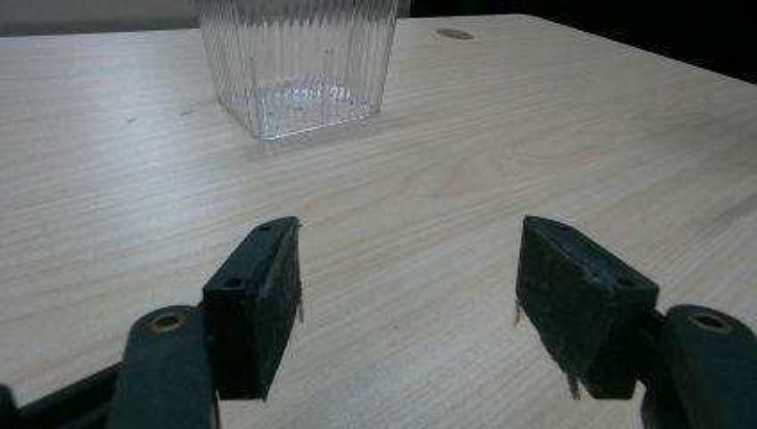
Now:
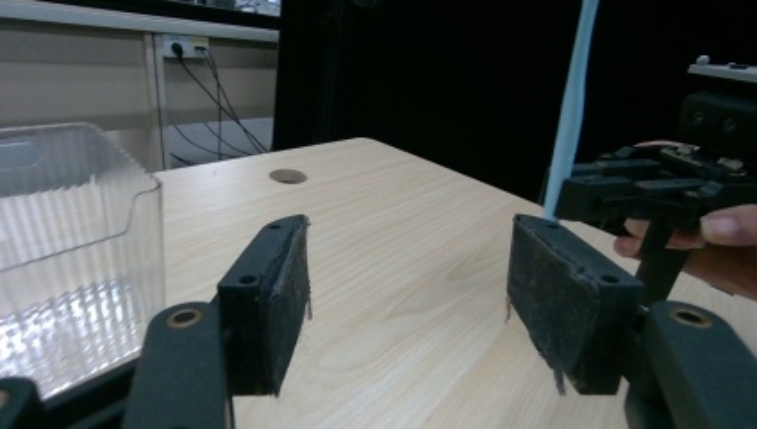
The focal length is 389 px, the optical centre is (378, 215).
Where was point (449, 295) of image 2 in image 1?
[634, 129]
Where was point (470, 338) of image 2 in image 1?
[661, 159]
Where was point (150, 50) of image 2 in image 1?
out of view
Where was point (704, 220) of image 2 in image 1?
out of view
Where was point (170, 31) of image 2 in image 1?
out of view
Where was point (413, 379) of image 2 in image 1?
[604, 173]
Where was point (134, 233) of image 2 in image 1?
out of view
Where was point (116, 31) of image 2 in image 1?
out of view
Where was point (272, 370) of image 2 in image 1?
on the gripper
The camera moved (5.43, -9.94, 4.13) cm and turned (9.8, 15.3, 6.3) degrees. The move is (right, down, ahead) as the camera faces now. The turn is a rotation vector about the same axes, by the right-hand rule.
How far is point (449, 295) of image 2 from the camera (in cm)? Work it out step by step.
Match in image 1: (634, 129)
Lens distortion: small
Corrected for the turn = (634, 129) rotated by (-9.8, -15.3, -6.3) degrees = (495, 185)
Disparity in y = 185 - 295 = -110 px
Pixels from centre = 185 - 215 = -30 px
Depth = (focal length * move down - pixels from centre * move ahead) / disparity = (389 * (-9.94) - (-30) * 4.13) / (-110) = (-3866.66 - (-123.9)) / (-110) = -3742.76 / (-110) = 34.0 cm
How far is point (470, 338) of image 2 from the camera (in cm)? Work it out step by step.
Match in image 1: (661, 159)
Lens distortion: small
Corrected for the turn = (661, 159) rotated by (-9.8, -15.3, -6.3) degrees = (520, 208)
Disparity in y = 208 - 338 = -130 px
Pixels from centre = 208 - 215 = -7 px
Depth = (focal length * move down - pixels from centre * move ahead) / disparity = (389 * (-9.94) - (-7) * 4.13) / (-130) = (-3866.66 - (-28.91)) / (-130) = -3837.75 / (-130) = 29.5 cm
